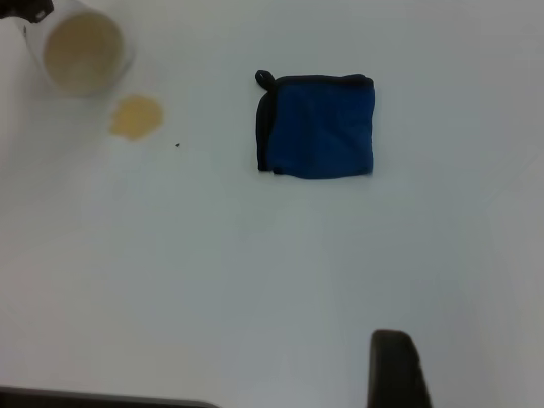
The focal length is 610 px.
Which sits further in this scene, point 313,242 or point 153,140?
point 153,140

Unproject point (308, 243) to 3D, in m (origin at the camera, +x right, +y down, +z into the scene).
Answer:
(0.031, 0.034, 0.528)

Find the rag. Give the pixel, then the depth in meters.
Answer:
(318, 125), 0.578 meters

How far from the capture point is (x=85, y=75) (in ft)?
2.073

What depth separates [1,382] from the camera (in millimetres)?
481

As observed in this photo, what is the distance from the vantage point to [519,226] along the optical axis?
525 millimetres

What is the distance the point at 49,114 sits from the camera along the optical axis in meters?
0.616

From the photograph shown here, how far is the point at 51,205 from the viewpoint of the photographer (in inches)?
22.13

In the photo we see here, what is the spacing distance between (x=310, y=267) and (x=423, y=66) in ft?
0.827

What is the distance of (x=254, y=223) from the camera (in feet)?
1.775

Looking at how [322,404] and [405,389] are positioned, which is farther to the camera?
[322,404]

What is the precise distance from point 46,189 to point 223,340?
0.224m

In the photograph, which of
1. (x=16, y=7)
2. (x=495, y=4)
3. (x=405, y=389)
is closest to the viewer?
(x=405, y=389)

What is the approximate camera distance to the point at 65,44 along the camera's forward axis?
604 millimetres

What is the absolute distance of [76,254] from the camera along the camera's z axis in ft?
1.755

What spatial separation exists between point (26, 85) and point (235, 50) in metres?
0.216

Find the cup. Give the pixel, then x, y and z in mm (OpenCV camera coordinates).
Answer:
[78,53], at (-192, -150, 620)

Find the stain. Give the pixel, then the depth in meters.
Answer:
(136, 117), 0.609 meters

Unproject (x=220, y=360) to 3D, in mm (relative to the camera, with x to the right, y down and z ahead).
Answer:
(-40, 122, 479)

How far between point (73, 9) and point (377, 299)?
0.383m
